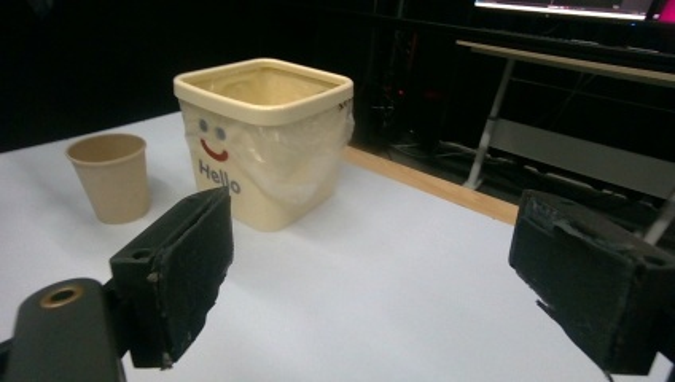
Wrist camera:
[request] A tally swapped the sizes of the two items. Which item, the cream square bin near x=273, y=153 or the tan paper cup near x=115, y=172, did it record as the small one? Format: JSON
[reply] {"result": "the cream square bin"}
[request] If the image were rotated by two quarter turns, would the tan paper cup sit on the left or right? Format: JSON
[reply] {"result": "right"}
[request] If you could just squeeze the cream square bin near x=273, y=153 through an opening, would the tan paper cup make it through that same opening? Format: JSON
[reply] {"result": "yes"}
